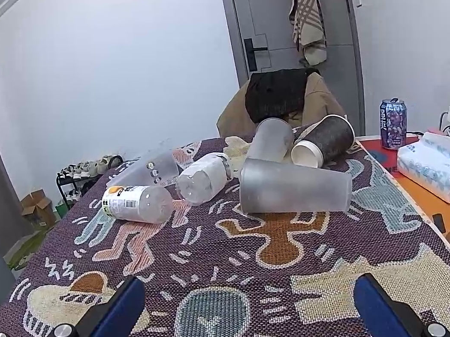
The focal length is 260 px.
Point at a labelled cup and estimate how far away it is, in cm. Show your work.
Pixel: (136, 202)
Opposite edges: (137, 185), (137, 222)
Size in pixels = 222 − 185 = 37 px
Actual size ≈ 6.1 cm
Distance from the camera = focal length × actual size / size in pixels = 260 × 6.1 / 37 = 42.9 cm
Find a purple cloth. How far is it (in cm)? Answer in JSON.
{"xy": [248, 270], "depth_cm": 30.1}
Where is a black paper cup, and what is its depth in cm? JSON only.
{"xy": [323, 141], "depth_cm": 47.8}
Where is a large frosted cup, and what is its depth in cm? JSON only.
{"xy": [294, 188], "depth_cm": 35.8}
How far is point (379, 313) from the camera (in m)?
0.086
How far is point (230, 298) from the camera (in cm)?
26.8
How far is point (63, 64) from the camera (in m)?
1.549
